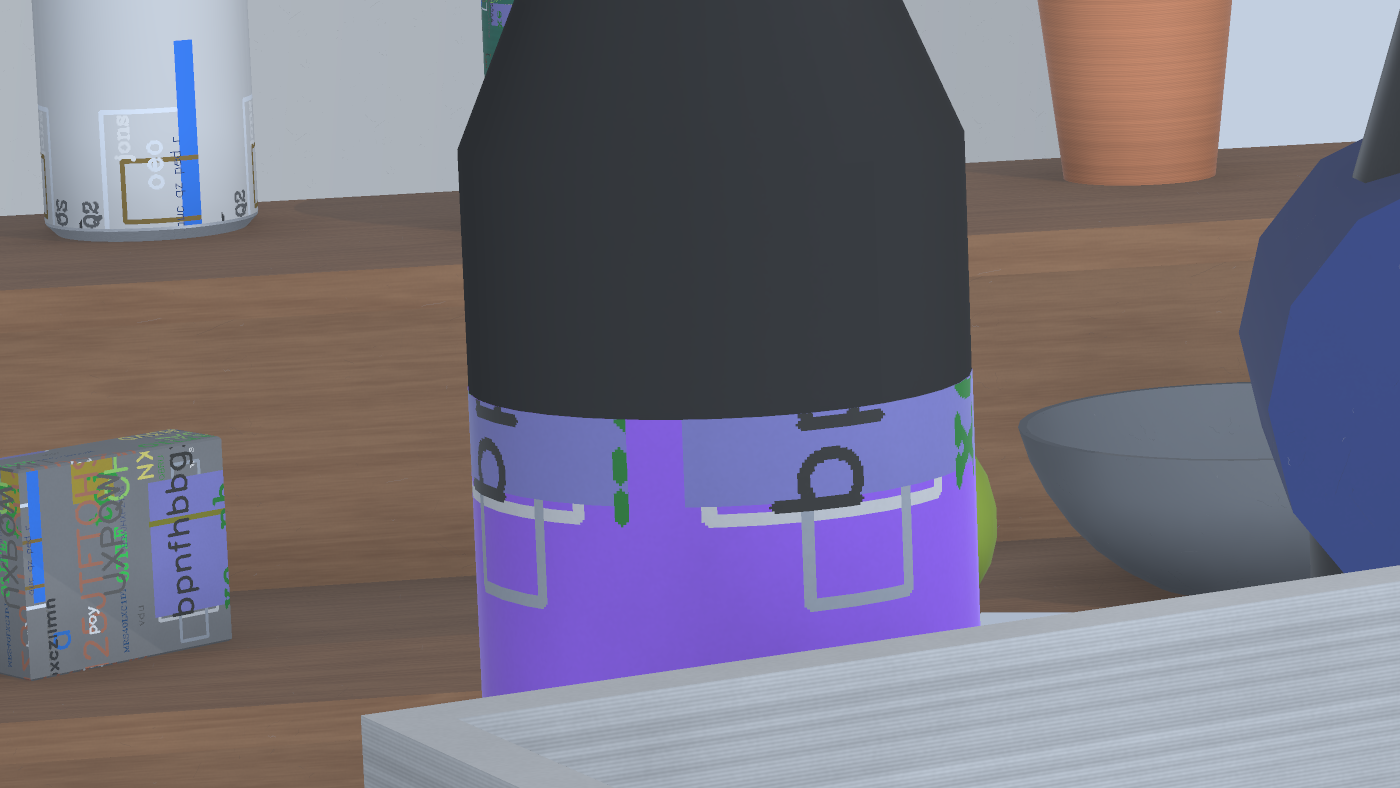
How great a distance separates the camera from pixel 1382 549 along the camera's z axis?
1074mm

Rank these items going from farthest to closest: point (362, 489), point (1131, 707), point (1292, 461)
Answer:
point (362, 489)
point (1292, 461)
point (1131, 707)

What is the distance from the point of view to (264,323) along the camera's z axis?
6.152 ft

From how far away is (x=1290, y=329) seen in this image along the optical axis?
106.8cm

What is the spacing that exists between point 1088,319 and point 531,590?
1.171 meters

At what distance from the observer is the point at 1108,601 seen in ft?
5.933

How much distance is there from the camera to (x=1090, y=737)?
738 mm

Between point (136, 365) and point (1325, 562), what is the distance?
82.7 centimetres

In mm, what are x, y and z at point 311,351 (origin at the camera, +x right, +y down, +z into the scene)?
(-141, -15, 1879)

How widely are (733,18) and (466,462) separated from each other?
1157 mm

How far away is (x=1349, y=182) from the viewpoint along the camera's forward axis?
1.117 m

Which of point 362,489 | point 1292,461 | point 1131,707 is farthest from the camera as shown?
point 362,489

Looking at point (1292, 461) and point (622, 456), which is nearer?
point (622, 456)

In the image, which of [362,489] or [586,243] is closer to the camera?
[586,243]

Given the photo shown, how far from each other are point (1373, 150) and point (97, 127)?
0.748 metres

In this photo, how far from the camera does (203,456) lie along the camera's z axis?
5.854 feet

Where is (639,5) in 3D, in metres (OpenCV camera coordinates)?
(-0.009, -0.056, 0.745)

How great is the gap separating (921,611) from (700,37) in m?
0.091

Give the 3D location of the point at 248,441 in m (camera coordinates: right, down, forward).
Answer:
(-0.164, 0.017, 1.881)

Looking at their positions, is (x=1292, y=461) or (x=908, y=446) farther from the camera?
(x=1292, y=461)

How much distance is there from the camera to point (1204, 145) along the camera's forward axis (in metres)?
1.825

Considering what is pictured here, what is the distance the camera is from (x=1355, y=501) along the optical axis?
107.3 centimetres

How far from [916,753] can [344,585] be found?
3.860 ft
